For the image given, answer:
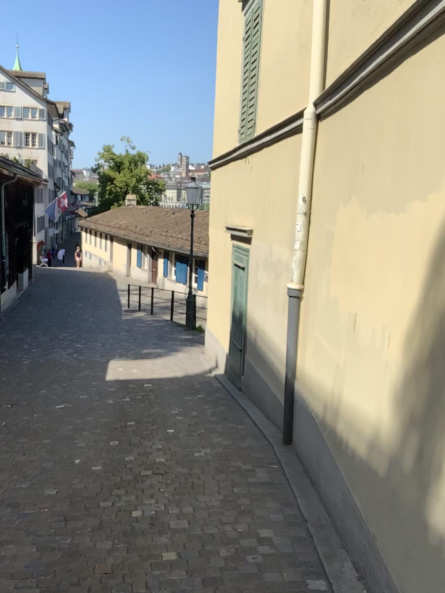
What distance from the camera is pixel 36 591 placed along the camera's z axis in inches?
110

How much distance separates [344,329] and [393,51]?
1.51 meters

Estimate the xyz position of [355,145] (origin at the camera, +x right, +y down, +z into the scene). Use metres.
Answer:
(0.75, -0.86, 3.40)

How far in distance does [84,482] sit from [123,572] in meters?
1.42

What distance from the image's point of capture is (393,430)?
2.49 meters

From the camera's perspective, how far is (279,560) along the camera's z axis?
3.07 meters

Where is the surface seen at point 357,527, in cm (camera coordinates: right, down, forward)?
(66, 114, 297)

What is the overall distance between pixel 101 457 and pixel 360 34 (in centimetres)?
365

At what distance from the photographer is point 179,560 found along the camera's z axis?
308 centimetres

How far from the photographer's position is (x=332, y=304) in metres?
3.80

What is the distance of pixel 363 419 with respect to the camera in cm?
298

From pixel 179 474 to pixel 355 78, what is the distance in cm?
298

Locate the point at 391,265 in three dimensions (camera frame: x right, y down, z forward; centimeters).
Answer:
(74, -14, 265)

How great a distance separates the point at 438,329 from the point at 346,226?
5.14ft

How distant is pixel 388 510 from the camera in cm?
250

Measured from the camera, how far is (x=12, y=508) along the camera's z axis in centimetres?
382

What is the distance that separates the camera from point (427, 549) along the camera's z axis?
206 cm

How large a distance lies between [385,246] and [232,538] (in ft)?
5.97
